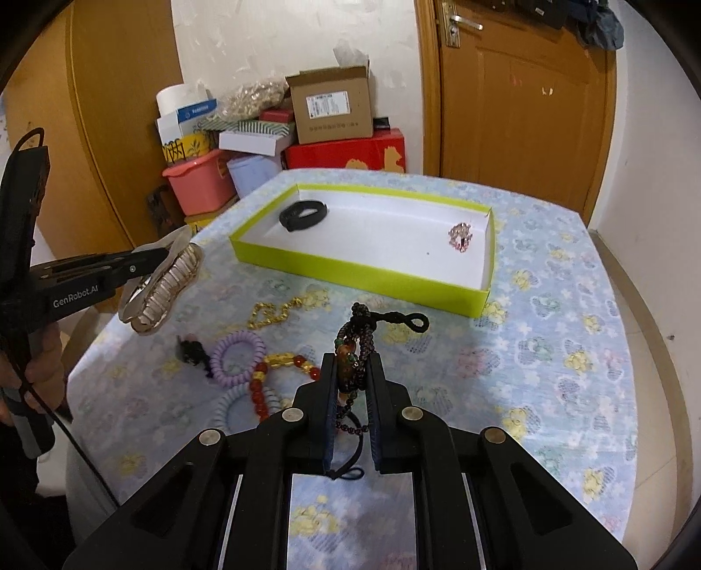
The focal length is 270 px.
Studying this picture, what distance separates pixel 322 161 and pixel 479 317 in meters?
0.79

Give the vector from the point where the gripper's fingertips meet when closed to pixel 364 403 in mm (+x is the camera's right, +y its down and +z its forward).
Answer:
(10, 39, 46)

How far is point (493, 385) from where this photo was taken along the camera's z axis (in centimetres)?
16.9

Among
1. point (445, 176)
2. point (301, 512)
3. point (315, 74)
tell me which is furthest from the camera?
point (445, 176)

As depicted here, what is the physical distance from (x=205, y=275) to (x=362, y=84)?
73.3cm

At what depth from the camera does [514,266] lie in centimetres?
25.2

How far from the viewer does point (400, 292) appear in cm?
23.1

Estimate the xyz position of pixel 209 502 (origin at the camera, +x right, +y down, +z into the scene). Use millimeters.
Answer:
(-32, 48, 42)

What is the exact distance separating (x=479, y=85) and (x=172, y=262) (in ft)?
3.41

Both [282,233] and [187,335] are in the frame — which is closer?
[187,335]

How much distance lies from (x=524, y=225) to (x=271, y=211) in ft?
1.15

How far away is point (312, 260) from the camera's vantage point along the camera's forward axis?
0.819 ft

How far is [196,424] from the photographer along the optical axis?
0.17 m

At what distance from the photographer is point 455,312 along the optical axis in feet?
0.71

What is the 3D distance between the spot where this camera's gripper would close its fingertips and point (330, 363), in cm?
2.6

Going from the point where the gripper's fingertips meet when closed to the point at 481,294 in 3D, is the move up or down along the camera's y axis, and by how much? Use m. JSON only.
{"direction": "up", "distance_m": 0.037}

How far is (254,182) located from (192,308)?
667mm

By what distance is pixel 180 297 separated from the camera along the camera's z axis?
0.909 feet

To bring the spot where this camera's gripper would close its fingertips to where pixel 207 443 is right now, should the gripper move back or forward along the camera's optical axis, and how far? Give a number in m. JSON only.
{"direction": "back", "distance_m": 0.072}

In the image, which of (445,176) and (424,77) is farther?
(445,176)

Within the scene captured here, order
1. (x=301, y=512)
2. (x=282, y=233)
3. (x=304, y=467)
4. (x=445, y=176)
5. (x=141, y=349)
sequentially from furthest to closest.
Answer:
(x=445, y=176), (x=282, y=233), (x=141, y=349), (x=301, y=512), (x=304, y=467)

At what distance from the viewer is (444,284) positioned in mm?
202

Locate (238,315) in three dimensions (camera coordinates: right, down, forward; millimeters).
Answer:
(-108, 20, 247)

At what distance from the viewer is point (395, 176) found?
0.44 meters

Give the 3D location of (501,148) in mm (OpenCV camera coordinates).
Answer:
(588, -564, 808)

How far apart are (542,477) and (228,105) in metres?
0.95
